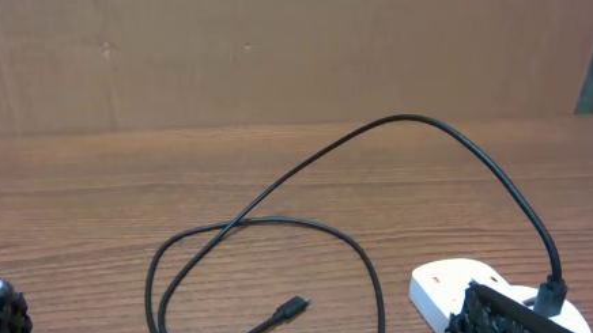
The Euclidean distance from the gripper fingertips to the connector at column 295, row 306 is 0.25 m.
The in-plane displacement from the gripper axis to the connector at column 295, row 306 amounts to 0.03 m right and 0.17 m down.
